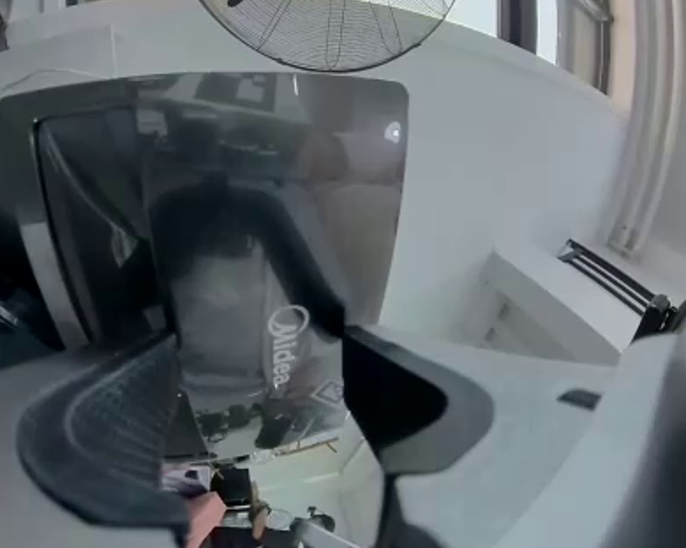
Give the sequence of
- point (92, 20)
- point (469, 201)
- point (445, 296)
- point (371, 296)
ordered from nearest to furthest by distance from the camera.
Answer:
point (371, 296)
point (92, 20)
point (469, 201)
point (445, 296)

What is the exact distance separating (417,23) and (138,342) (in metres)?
0.918

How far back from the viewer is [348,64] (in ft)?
1.869

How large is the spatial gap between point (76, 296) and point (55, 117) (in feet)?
0.180

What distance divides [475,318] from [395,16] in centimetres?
200.3

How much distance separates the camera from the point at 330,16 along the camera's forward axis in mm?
501

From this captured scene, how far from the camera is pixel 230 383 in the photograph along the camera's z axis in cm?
8.9

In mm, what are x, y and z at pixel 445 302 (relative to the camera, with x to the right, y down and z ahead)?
(643, 188, 1752)

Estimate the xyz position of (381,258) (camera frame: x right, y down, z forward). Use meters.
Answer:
(0.014, -0.005, 0.099)

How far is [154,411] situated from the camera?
6.5cm

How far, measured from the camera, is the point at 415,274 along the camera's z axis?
1.473m

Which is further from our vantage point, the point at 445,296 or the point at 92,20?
the point at 445,296

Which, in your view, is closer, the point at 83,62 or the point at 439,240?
the point at 83,62

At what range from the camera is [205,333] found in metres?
0.077

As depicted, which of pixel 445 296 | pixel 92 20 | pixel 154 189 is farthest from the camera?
pixel 445 296

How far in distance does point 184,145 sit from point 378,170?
61 mm

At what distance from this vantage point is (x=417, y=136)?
1.028m

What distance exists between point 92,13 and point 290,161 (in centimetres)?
99.4

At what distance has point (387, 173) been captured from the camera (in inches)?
3.42

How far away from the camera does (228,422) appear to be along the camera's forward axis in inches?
3.82

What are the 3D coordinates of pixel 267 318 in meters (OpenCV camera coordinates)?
(-0.024, 0.015, 0.084)

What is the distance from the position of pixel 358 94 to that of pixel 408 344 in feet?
0.246
